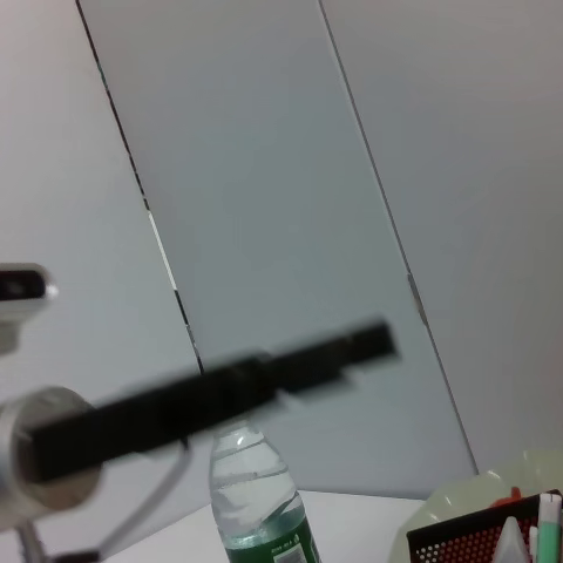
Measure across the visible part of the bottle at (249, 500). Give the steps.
Real size: about 5.9 cm
Edges: (212, 512), (296, 486)
Size in pixels = sqrt((296 - 212)^2 + (512 - 486)^2) = 88 px
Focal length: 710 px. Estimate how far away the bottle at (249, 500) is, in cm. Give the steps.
Distance = focal length * real size / size in pixels = 710 * 5.9 / 88 = 47.6 cm
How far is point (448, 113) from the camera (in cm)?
54.8
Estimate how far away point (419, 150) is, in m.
0.58
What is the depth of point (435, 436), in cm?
65.5
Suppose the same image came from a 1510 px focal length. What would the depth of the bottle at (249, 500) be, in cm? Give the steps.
Distance = focal length * real size / size in pixels = 1510 * 5.9 / 88 = 101.2 cm
